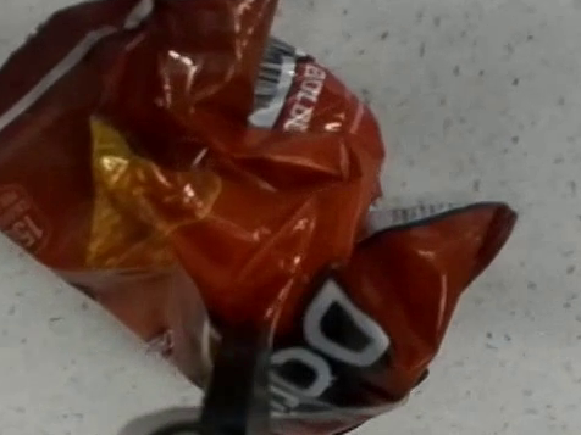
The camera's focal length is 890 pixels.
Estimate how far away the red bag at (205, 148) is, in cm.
20.4
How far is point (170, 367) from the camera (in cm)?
29.3
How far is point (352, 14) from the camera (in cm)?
23.3
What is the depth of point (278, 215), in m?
0.20
